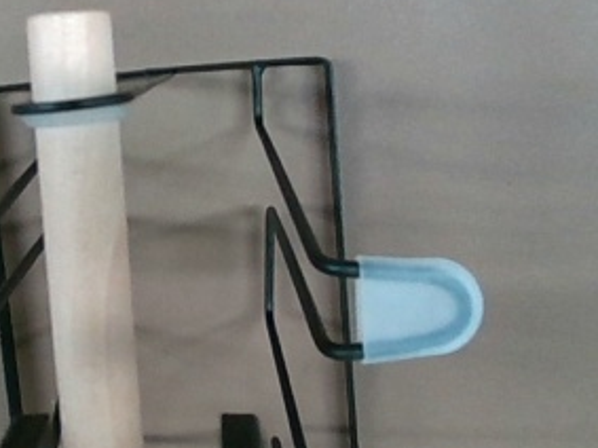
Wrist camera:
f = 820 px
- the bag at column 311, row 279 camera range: can't see any bag
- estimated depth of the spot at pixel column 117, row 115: 5.0 inches
